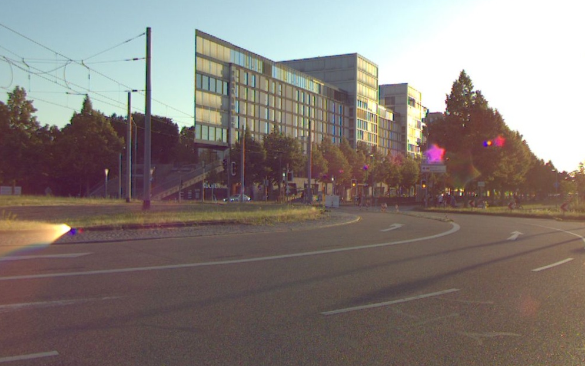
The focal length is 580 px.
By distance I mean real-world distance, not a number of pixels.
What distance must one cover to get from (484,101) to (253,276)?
198 ft

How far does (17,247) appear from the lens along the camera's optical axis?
452 inches

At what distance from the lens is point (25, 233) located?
13481 millimetres

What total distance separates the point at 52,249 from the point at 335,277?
5957 mm

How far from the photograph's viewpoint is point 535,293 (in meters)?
7.99

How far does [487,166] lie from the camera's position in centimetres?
6407

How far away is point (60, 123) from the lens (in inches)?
2806

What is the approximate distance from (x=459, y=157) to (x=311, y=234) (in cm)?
5167

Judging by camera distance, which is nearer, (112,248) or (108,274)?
(108,274)

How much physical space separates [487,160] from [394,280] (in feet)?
191

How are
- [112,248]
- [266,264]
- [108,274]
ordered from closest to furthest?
[108,274] < [266,264] < [112,248]

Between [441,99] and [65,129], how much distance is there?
151 ft

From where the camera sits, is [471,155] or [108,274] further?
[471,155]

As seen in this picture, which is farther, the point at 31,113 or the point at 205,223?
the point at 31,113

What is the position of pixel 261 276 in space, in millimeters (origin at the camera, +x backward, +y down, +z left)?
(-8740, 1356, 474)

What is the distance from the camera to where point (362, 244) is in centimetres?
1344

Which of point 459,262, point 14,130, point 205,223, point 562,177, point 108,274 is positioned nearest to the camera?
point 108,274

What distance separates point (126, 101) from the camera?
153ft

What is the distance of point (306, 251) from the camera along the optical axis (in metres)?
12.0

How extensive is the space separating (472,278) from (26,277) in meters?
6.68

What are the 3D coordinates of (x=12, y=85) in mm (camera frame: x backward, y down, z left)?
(-70303, -11447, 34479)

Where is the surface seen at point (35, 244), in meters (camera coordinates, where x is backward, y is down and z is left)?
(-12.10, 1.24, 5.44)

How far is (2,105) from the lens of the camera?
6857cm
